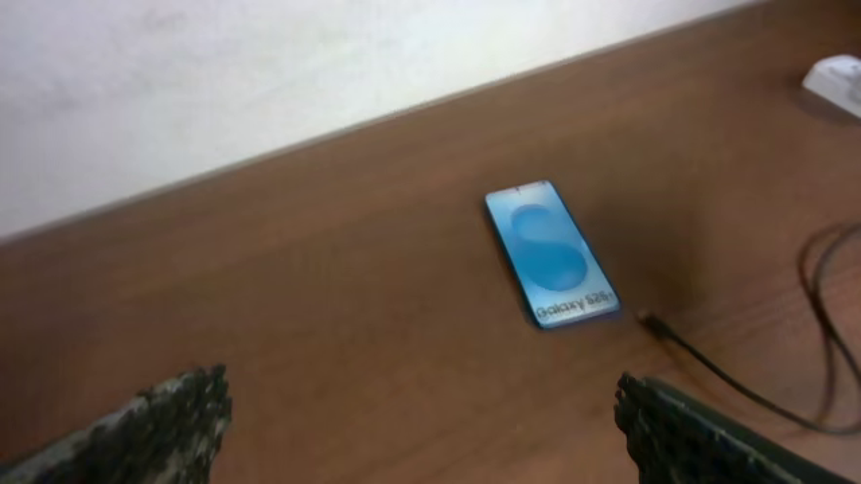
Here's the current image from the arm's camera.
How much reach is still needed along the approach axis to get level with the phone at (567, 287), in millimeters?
256 millimeters
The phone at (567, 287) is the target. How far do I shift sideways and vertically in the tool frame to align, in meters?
right: 0.119 meters, then down: 0.131 meters
